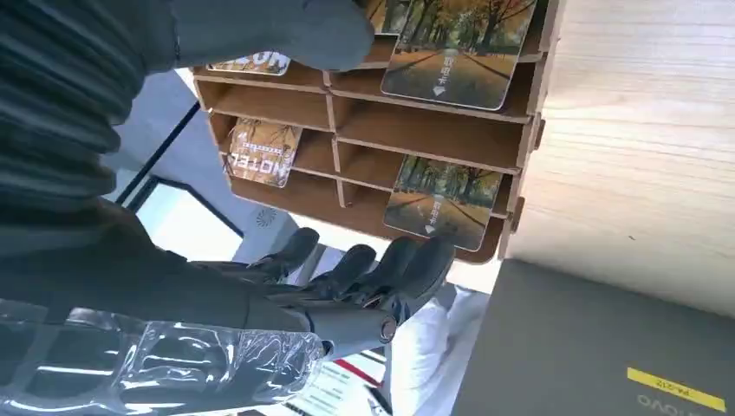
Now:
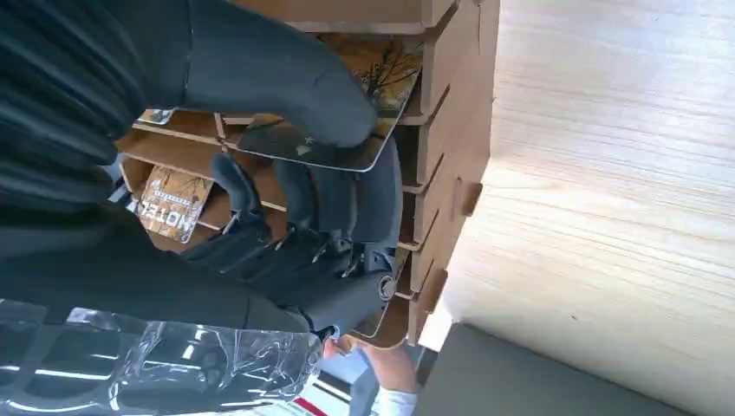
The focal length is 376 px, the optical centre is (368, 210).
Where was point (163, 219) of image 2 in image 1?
[256, 168]
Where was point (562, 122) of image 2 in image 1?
[631, 30]
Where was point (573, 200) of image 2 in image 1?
[637, 112]
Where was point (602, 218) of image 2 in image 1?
[667, 126]
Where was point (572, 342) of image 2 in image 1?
[629, 264]
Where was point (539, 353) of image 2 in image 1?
[594, 280]
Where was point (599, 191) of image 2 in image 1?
[665, 98]
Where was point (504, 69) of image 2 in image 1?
out of view
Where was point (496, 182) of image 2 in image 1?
[559, 105]
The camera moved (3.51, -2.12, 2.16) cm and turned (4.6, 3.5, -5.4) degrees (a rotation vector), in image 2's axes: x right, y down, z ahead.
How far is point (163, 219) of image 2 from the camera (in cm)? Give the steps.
Match in image 1: (256, 168)
Lens distortion: small
Corrected for the turn = (256, 168) rotated by (-4.6, -3.5, 5.4) degrees = (235, 186)
Shift in x = 235 - 163 = 72 px
Pixels from centre = 235 - 368 = -133 px
Depth = (focal length * move right - pixels from centre * move ahead) / shift = (376 * 3.51 - (-133) * 2.16) / 72 = (1319.76 - (-287.28)) / 72 = 1607.04 / 72 = 22.3 cm
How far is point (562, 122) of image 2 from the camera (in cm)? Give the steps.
Match in image 1: (631, 30)
Lens distortion: small
Corrected for the turn = (631, 30) rotated by (-4.6, -3.5, 5.4) degrees = (604, 94)
Shift in x = 604 - 562 = 42 px
Pixels from centre = 604 - 368 = 236 px
Depth = (focal length * move right - pixels from centre * move ahead) / shift = (376 * 3.51 - 236 * 2.16) / 42 = (1319.76 - 509.76) / 42 = 810 / 42 = 19.3 cm
